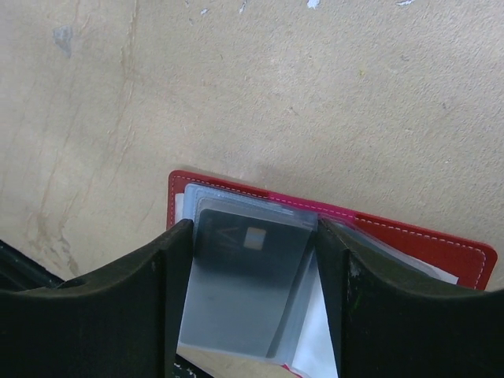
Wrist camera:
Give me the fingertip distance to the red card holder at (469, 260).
~0.09 metres
